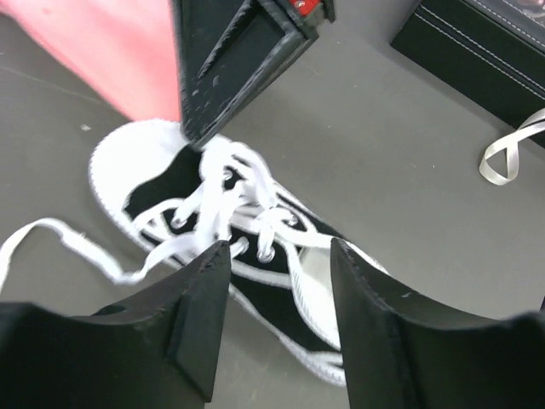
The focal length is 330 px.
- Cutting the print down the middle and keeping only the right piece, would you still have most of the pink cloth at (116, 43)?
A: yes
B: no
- B
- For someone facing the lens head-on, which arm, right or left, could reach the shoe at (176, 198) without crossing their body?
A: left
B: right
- B
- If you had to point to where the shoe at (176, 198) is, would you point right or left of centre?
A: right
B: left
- B
